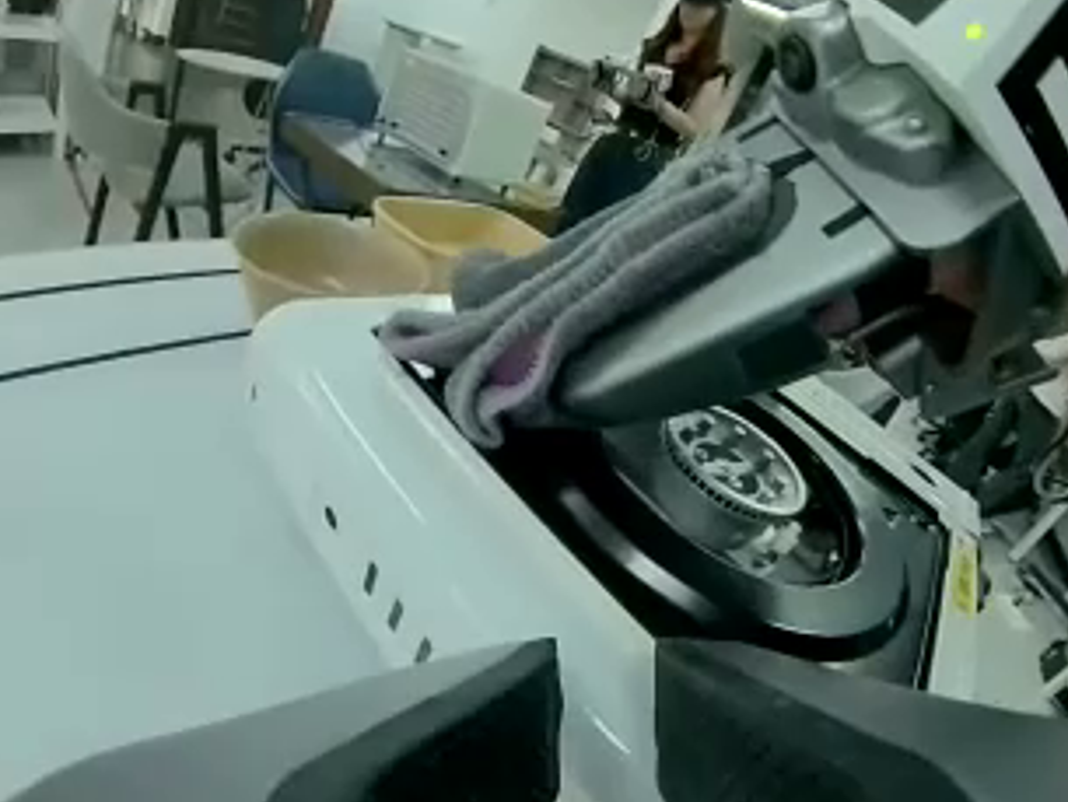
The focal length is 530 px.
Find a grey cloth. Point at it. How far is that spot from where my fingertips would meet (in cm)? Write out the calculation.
Where the fingertips would meet: at (640, 631), depth: about 11.0 cm
Grey cloth: at (526, 313), depth: about 14.4 cm
Forward = object depth - fingertip depth = 14.4 - 11.0 = 3.4 cm
Right of the fingertips: about -2.9 cm
Down from the fingertips: about -7.4 cm
Distance = sqrt(forward^2 + right^2 + down^2) = sqrt(3.4^2 + (-2.9)^2 + (-7.4)^2) = 8.6 cm
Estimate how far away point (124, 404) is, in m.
0.20
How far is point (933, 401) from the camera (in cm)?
17.3
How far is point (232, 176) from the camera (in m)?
1.31
